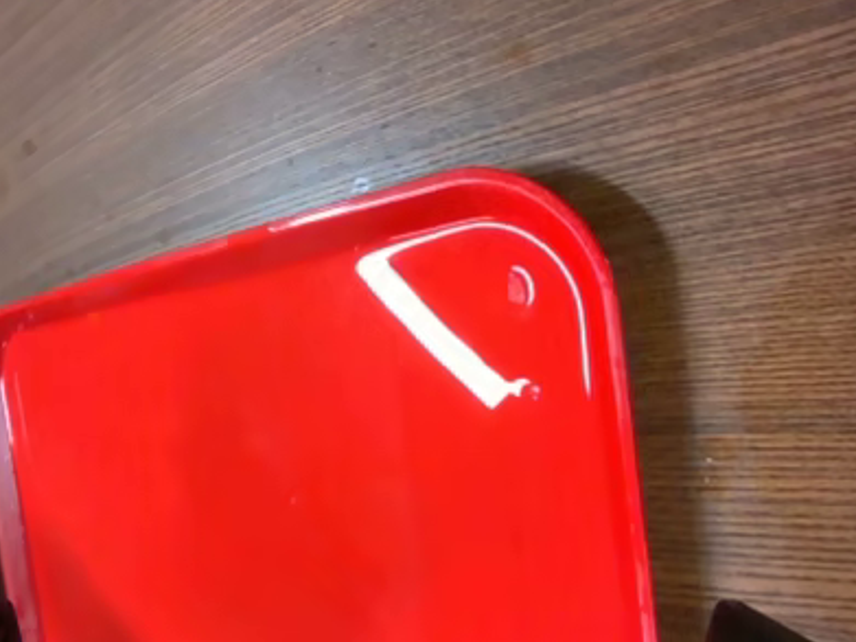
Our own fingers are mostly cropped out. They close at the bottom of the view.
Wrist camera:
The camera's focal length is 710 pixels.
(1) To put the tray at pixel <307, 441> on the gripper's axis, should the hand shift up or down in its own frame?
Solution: For pointing at the tray at pixel <307, 441>, the required vertical shift in the gripper's frame is down.
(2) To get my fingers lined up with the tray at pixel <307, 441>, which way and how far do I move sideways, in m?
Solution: The lateral shift required before the jaws line up with the tray at pixel <307, 441> is 0.023 meters to the left.
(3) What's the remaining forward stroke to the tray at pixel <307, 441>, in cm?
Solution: The tray at pixel <307, 441> lies ahead of the gripper tips, along the gripper axis, by 18.2 centimeters.
